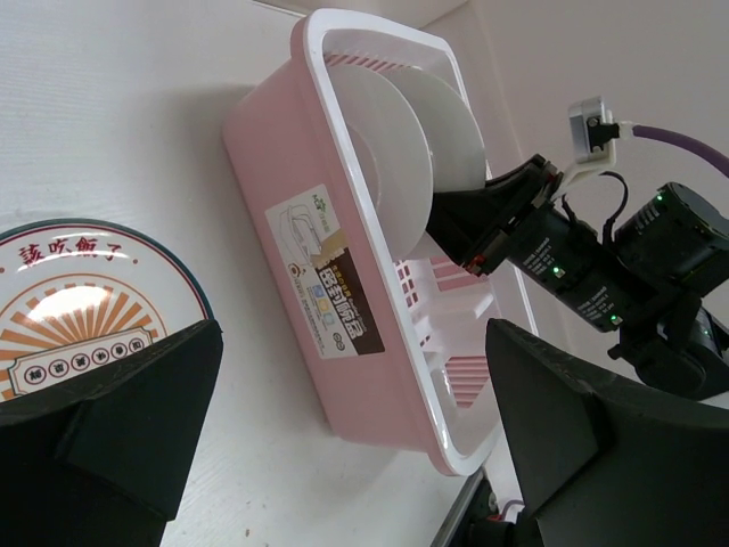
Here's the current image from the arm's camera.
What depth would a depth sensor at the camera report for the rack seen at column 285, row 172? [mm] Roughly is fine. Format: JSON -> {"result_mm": 379}
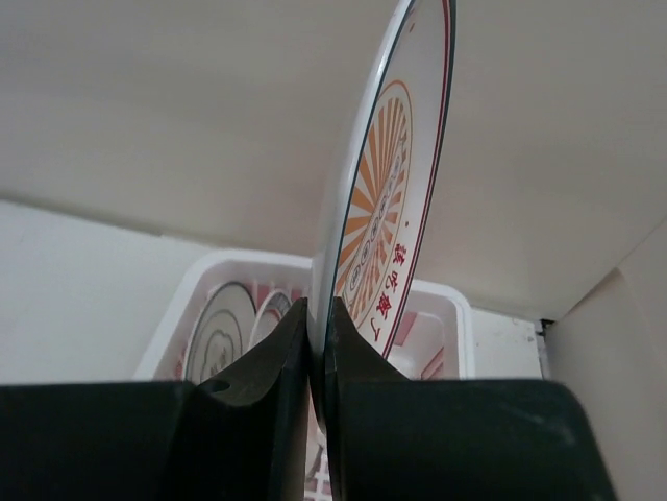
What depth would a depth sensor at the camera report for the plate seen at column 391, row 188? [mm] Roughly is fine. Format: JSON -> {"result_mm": 191}
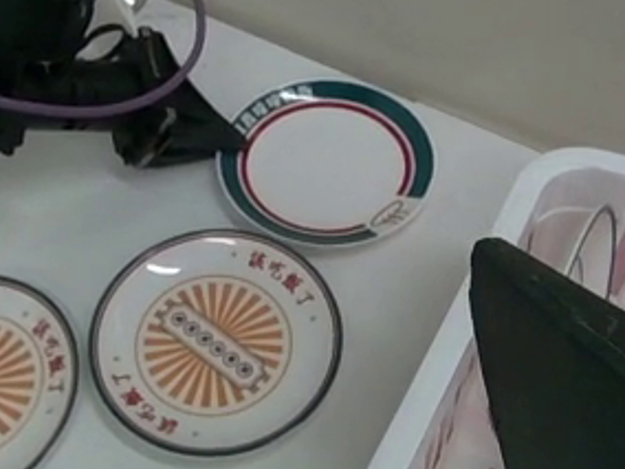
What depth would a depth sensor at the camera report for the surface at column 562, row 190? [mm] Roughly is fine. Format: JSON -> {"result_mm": 549}
